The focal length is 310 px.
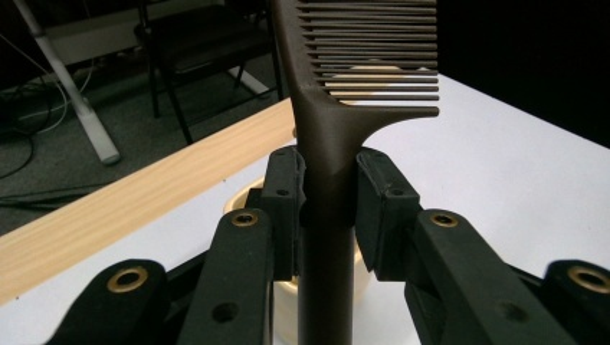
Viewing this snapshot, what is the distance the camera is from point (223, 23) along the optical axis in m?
1.156

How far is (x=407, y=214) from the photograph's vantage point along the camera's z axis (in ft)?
0.259

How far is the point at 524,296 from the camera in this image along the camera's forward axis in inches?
2.02

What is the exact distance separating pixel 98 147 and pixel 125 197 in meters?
1.070

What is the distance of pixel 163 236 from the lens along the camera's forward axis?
296 mm

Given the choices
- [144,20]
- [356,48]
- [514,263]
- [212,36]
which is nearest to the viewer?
[356,48]

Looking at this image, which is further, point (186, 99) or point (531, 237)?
point (186, 99)

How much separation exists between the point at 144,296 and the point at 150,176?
358mm

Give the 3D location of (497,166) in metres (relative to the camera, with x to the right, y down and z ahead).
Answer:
(0.237, -0.007, 0.379)

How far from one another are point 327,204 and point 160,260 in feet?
0.769

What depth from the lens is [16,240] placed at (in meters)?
0.312

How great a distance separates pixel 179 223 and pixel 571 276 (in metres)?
0.304

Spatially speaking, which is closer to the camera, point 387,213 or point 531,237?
point 387,213

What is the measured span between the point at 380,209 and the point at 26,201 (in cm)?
141.6

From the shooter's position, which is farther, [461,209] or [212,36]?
[212,36]

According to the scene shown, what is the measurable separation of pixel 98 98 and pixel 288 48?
175.0cm

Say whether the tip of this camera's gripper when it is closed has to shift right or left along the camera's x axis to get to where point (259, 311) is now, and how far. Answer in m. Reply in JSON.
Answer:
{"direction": "left", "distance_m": 0.018}

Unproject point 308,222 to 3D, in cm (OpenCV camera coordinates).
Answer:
(0.2, 1.6, 10.2)

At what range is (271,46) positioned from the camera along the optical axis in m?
1.115

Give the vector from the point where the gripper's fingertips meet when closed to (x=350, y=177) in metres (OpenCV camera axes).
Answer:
(0.005, -0.005, -0.010)

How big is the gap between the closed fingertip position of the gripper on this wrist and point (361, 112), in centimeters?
2.9

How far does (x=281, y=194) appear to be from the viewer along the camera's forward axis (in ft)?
0.267

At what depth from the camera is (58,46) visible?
118.7 cm

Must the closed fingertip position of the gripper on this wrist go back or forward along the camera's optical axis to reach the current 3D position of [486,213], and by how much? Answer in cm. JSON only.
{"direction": "forward", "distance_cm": 21.5}

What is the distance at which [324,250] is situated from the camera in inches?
4.00

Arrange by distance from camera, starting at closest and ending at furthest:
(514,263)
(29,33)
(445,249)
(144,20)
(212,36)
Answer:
(445,249), (514,263), (144,20), (212,36), (29,33)

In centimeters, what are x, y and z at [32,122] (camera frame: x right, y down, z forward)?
(-119.5, -21.6, 136.0)
